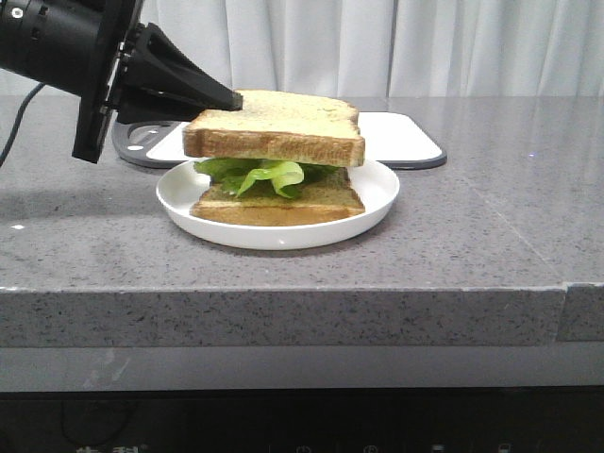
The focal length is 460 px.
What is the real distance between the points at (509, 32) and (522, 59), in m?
0.06
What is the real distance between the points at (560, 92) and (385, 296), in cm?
77.3
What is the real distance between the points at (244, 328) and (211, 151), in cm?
11.2
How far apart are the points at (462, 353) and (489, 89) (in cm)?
67.4
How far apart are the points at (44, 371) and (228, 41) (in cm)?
65.4
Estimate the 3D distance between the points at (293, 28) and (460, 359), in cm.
66.2
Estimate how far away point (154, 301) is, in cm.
26.0
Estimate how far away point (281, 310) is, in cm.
26.3
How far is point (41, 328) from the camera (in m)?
0.27
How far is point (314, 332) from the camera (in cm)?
26.9
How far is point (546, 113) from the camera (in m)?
0.85
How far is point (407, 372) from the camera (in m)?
0.31
